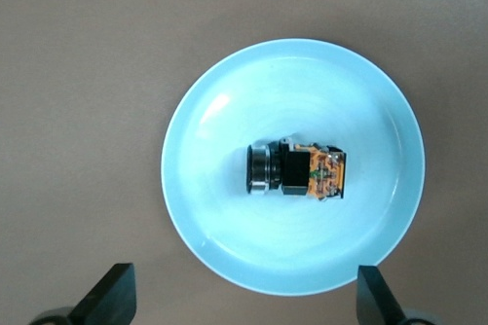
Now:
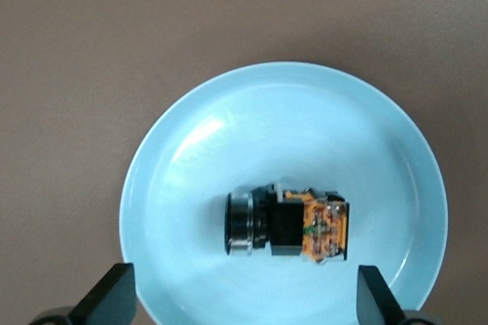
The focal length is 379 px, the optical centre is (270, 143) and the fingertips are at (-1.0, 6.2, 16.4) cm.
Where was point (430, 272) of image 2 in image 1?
[409, 213]
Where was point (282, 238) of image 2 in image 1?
[292, 180]
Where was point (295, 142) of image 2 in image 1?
[303, 105]
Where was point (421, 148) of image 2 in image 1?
[405, 112]
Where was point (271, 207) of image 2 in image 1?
[284, 156]
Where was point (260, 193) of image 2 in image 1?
[274, 145]
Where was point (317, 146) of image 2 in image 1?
[321, 108]
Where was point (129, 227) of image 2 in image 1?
[168, 173]
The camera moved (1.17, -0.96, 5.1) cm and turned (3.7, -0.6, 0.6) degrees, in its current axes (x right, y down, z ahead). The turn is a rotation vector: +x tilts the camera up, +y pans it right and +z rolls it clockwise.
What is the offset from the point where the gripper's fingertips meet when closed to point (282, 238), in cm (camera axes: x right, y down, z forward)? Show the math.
Same point in image 1: (292, 180)
Lens distortion: small
With the camera's turn undone = (292, 180) rotated by (-3.7, 0.6, -0.6) degrees = (297, 205)
Parallax in y = 205 - 238 = -33 px
Pixels from centre = 205 - 143 = 62 px
Depth = (focal length · move down - pixels from centre · move ahead) / parallax = (379 · (-0.96) - 62 · 5.1) / (-33) = (-363.84 - 316.2) / (-33) = -680.04 / (-33) = 20.6 cm
Right of the camera = (x - centre x) · depth / focal length = (282 - 270) · 20.6 / 379 = 0.7 cm
Down from the camera = (y - centre y) · depth / focal length = (238 - 143) · 20.6 / 379 = 5.2 cm
From the fingertips = (right, down, depth) - fingertips = (0.7, 5.2, 20.6) - (-1.0, 6.2, 16.4) = (1.7, -1.0, 4.2) cm
Between the fingers? no
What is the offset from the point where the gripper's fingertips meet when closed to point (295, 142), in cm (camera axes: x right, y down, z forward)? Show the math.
Same point in image 1: (303, 105)
Lens distortion: small
With the camera's turn undone = (303, 105) rotated by (-3.7, 0.6, -0.6) degrees = (307, 129)
Parallax in y = 129 - 142 = -13 px
Pixels from centre = 129 - 143 = -14 px
Depth = (focal length · move down - pixels from centre · move ahead) / parallax = (379 · (-0.96) - (-14) · 5.1) / (-13) = (-363.84 - (-71.4)) / (-13) = -292.44 / (-13) = 22.5 cm
Right of the camera = (x - centre x) · depth / focal length = (295 - 270) · 22.5 / 379 = 1.5 cm
Down from the camera = (y - centre y) · depth / focal length = (142 - 143) · 22.5 / 379 = -0.1 cm
From the fingertips = (right, down, depth) - fingertips = (1.5, -0.1, 22.5) - (-1.0, 6.2, 16.4) = (2.5, -6.3, 6.1) cm
Between the fingers? no
